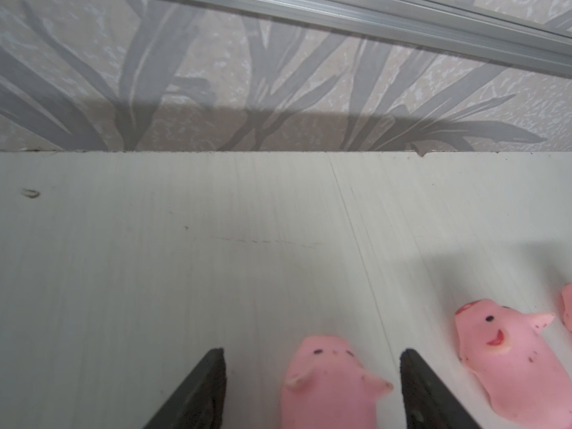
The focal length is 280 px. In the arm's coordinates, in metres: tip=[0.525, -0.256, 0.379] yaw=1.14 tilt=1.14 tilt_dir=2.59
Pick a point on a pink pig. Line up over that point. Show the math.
Pink pig: pixel (325, 393)
Spot straight below the gripper: (316, 364)
Error right in the image ~ 0.001 m
Error up in the image ~ -0.009 m
Image right, in the arm's axes = (cos(yaw), sin(yaw)) = (cos(1.14), sin(1.14)) = (0.418, 0.909)
Image up, in the arm's axes = (-sin(yaw), cos(yaw)) = (-0.909, 0.418)
Move = error right * image right + error up * image up = 0.001 * (0.418, 0.909) + (-0.009) * (-0.909, 0.418) = (0.009, -0.003) m
Target = tip + move = (0.525, -0.256) + (0.009, -0.003) = (0.534, -0.259) m
Length of the move = sqrt(0.009**2 + (-0.003)**2) = 0.009 m
Lined up already (within 0.02 m)? 0.009 < 0.02, so yes
